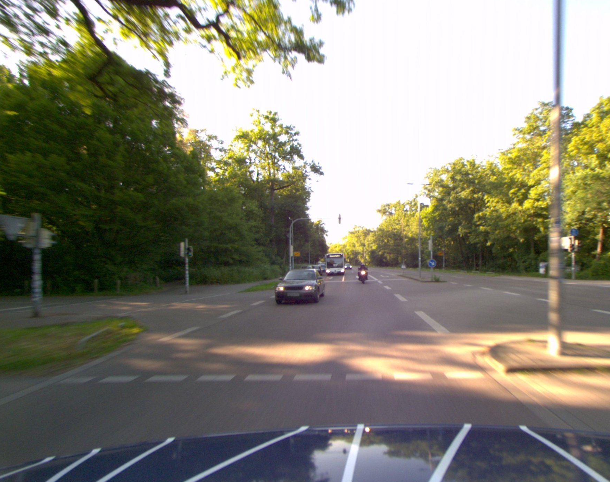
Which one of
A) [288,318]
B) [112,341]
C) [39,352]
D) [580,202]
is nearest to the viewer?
[39,352]

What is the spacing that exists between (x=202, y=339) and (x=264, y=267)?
2657 cm

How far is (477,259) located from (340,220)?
30.3m

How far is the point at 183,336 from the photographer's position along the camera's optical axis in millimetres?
8297

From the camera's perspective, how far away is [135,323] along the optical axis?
1054 centimetres

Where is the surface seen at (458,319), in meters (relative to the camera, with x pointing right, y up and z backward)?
(4.43, -2.25, -8.35)

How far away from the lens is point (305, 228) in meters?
51.8

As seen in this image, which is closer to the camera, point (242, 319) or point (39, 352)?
point (39, 352)

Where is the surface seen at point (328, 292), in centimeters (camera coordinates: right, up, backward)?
(144, -306, -1865)

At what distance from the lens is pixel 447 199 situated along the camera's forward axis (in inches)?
1806

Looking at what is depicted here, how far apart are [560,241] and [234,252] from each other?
88.4ft

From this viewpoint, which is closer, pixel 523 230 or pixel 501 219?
pixel 523 230

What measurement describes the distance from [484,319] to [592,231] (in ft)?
87.2

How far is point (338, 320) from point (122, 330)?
5.43 m

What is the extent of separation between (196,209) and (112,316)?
413 inches

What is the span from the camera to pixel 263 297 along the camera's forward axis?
16.7 meters

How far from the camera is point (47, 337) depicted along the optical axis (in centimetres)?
749

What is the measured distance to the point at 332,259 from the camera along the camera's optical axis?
44238 millimetres

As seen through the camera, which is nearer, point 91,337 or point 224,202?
point 91,337

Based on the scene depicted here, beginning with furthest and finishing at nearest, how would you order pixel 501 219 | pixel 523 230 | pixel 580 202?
pixel 501 219 → pixel 523 230 → pixel 580 202

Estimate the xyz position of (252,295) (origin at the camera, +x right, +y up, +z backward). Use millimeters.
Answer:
(-2780, -3102, -18263)

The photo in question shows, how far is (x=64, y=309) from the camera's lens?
14789 millimetres

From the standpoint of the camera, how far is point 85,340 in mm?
7396
